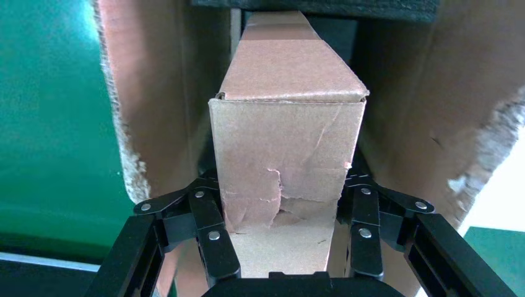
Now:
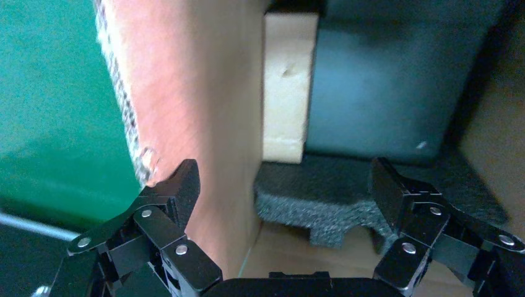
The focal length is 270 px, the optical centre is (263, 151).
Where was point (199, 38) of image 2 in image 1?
[153, 61]
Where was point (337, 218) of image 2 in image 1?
hidden
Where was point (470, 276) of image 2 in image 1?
on the gripper
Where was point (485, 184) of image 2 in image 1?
[365, 159]
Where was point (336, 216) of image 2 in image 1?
hidden
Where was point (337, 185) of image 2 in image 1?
hidden
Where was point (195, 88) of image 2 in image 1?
[152, 91]
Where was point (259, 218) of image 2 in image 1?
hidden
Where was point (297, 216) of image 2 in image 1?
hidden
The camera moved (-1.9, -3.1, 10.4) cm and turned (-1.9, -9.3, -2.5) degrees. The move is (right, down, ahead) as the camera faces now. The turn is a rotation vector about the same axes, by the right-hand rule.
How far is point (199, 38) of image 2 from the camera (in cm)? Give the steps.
In image 1: (153, 61)
Lens distortion: small
Corrected for the turn = (153, 61) rotated by (1.9, 9.3, 2.5) degrees = (204, 52)
Parallax in y = 52 - 38 = 14 px
Pixels from centre = 52 - 151 = -99 px
Depth = (focal length · move down - pixels from centre · move ahead) / parallax = (270 · (-3.1) - (-99) · 10.4) / 14 = (-837 - (-1029.6)) / 14 = 192.6 / 14 = 13.8 cm
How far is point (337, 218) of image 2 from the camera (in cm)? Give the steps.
In image 1: hidden, so can't triangulate
Depth by eye ≈ 27.9 cm
